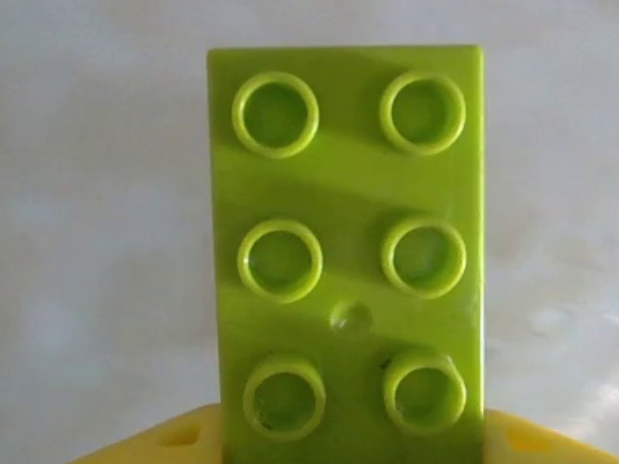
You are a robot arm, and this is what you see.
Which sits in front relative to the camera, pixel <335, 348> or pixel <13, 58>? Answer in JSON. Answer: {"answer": "pixel <335, 348>"}
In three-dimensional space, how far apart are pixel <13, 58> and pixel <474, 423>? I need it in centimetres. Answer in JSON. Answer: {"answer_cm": 10.8}
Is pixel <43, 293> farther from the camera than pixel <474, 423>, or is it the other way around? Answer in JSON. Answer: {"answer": "pixel <43, 293>"}
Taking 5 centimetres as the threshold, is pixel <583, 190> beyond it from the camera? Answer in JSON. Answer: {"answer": true}
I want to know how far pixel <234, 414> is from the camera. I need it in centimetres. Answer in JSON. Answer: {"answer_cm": 7.6}
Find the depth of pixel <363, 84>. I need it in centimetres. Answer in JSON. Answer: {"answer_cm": 7.3}
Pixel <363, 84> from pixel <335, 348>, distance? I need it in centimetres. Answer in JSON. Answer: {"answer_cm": 3.1}
